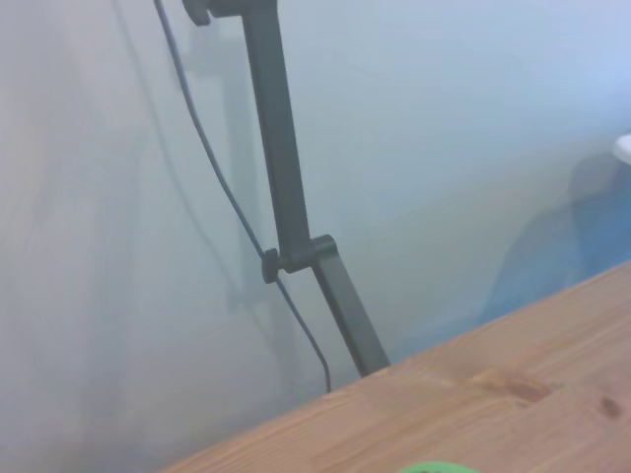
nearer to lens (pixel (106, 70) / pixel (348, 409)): pixel (348, 409)
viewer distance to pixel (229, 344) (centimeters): 73
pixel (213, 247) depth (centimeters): 66
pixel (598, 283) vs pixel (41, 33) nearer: pixel (41, 33)
